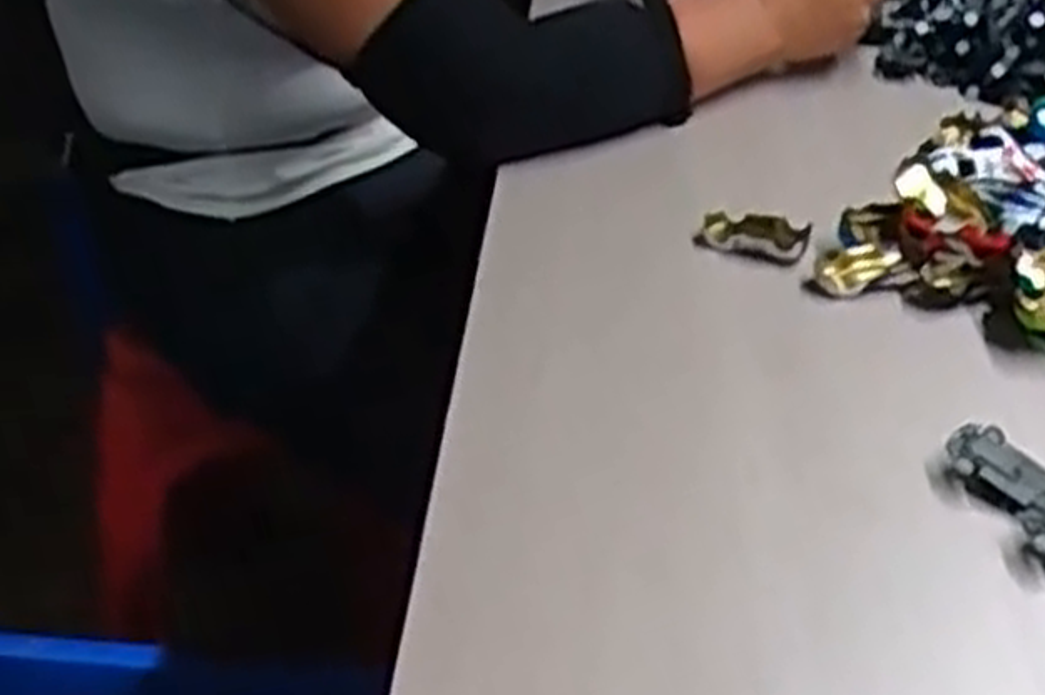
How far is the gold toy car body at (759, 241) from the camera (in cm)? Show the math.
Edges: (701, 223), (807, 247)
Physical span ≈ 6.4 cm
Span in pixels = √((807 − 701)² + (247 − 223)²) = 109 px
Focal length ≈ 1330 px
Depth = focal length × physical span ÷ span in pixels = 1330 × 6.4 ÷ 109 = 78.1 cm
